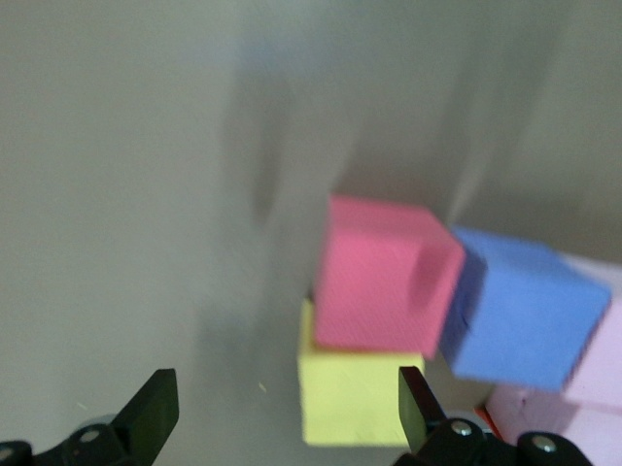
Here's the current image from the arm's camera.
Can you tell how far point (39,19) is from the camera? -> 18.9 centimetres
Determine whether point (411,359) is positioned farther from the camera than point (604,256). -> no
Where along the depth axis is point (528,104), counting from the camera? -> 20.2 centimetres
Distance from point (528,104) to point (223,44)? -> 16.5 centimetres
